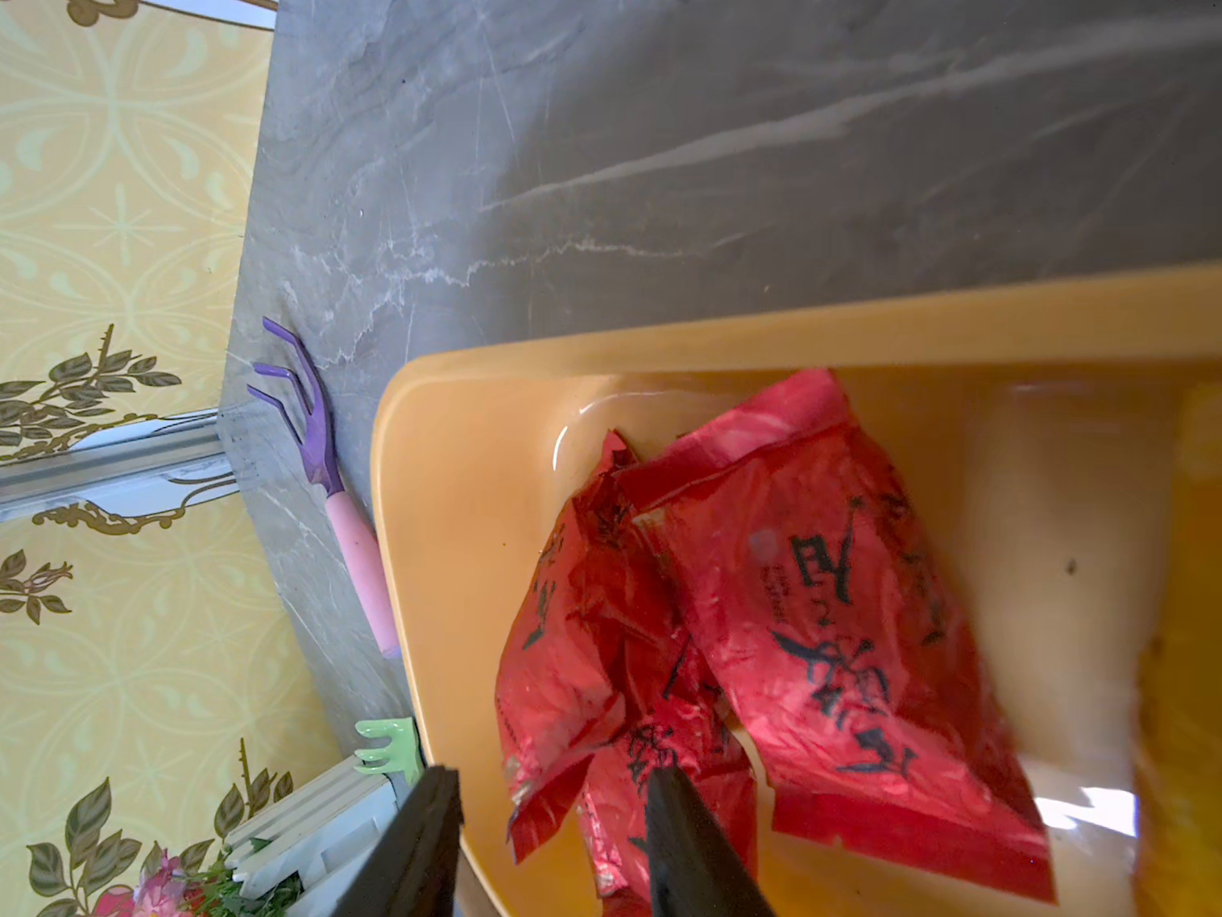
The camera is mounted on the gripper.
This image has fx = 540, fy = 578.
Q1. Estimate the red tea bag located at (776, 518)'s real width, not how big it looks in the image.
A1. 4.5 cm

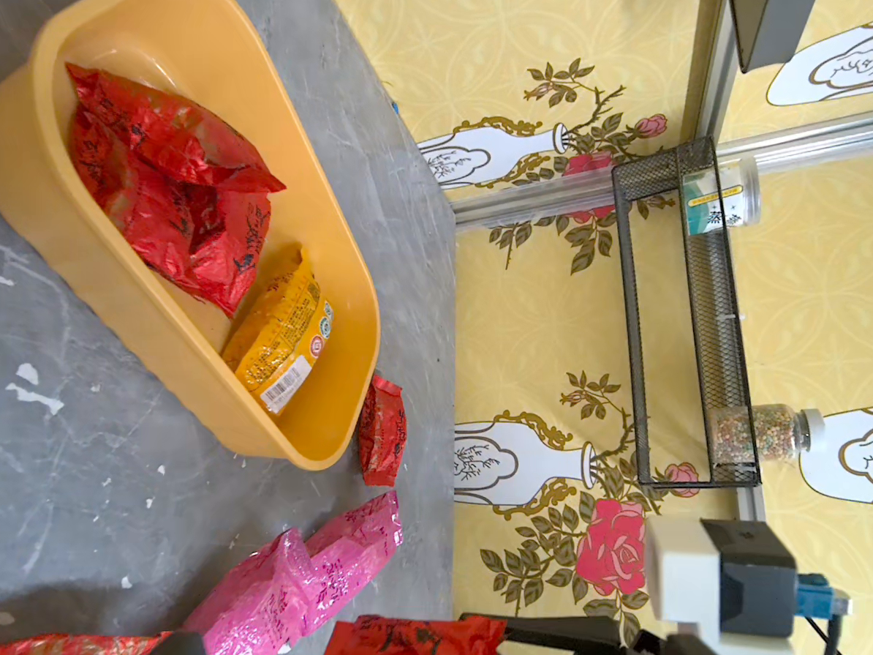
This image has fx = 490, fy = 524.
Q2. Estimate the jar located at (788, 428)'s real width, not how big it looks in the image.
A2. 6.0 cm

